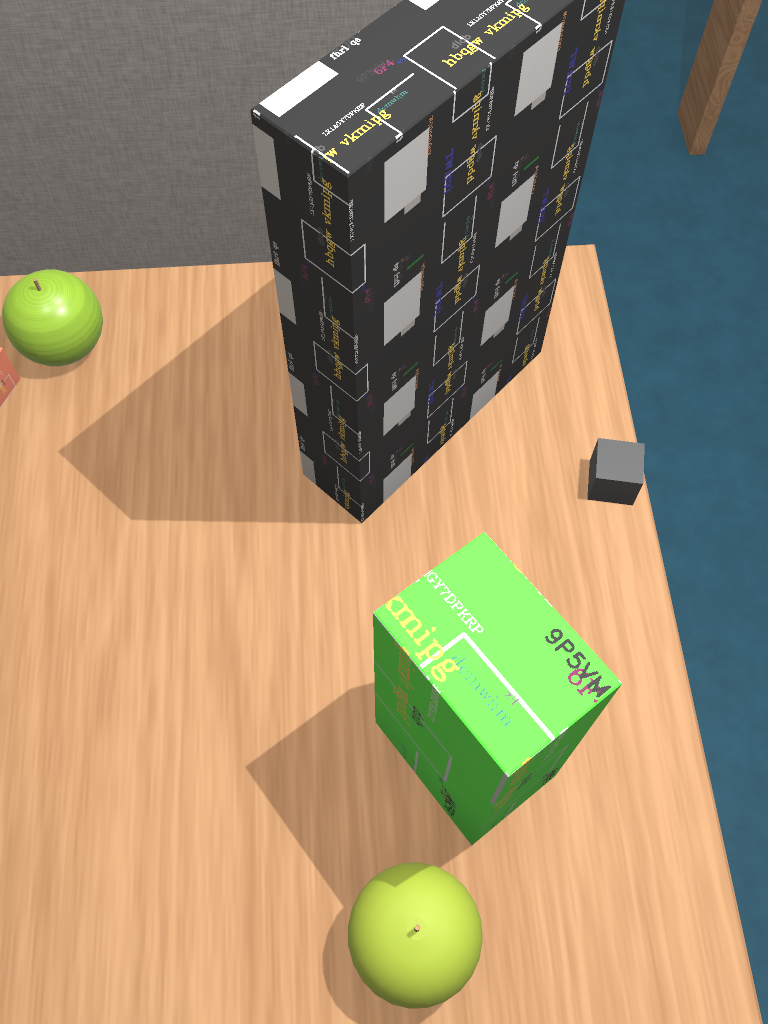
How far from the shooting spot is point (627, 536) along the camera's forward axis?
0.643 m

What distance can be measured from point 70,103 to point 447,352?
67.5 cm

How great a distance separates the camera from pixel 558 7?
1.386 ft

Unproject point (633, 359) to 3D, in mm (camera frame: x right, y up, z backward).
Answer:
(467, 285, -1858)

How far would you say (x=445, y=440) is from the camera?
0.669 m

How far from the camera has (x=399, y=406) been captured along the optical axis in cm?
56.7

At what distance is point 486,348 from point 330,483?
0.130 meters

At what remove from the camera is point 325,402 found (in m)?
0.549

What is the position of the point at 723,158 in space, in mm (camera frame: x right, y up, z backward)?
(714, 744, -2091)

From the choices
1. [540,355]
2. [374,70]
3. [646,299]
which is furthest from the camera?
[646,299]

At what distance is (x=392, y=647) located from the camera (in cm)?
43.5

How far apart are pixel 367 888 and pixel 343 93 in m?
0.374

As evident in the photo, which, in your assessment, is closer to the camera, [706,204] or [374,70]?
[374,70]

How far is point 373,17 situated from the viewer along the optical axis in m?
0.969

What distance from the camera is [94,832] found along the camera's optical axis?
0.559 metres

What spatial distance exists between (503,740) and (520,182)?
0.278m

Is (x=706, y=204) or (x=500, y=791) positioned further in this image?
(x=706, y=204)
